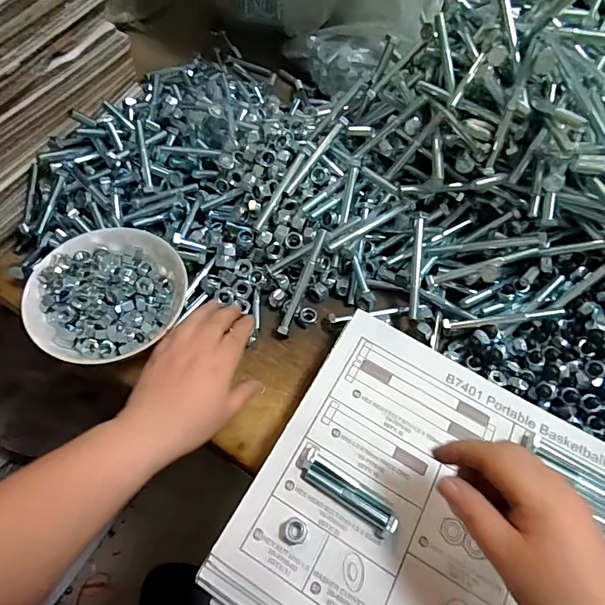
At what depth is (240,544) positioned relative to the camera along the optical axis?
295mm

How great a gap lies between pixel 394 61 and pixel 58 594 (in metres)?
1.128

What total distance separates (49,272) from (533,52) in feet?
1.464

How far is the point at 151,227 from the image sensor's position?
0.470 m

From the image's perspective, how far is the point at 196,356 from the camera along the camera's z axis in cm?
33.6

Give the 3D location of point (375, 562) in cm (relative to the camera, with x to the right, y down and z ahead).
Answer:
(5.0, 18.0, 29.8)

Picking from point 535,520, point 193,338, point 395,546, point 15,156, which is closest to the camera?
point 535,520

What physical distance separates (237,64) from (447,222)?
41.0 cm

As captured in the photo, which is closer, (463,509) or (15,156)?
(463,509)

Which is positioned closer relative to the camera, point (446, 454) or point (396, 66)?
point (446, 454)

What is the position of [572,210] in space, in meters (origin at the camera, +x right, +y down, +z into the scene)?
(0.262, -0.089, 0.419)

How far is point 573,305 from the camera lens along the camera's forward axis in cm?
39.7

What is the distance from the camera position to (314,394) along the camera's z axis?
1.158 ft

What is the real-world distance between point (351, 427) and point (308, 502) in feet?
0.211

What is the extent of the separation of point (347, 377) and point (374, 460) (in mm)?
68

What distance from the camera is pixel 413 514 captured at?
31.5 centimetres

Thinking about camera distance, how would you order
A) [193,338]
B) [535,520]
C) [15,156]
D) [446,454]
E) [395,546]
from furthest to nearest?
1. [15,156]
2. [193,338]
3. [395,546]
4. [446,454]
5. [535,520]

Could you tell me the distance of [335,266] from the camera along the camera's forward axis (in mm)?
431

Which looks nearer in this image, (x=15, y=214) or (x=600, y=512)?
(x=600, y=512)

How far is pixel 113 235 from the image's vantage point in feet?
1.338

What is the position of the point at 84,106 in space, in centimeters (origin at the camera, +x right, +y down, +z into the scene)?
(-24.2, -21.7, 47.9)

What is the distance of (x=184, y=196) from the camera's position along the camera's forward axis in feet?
1.526
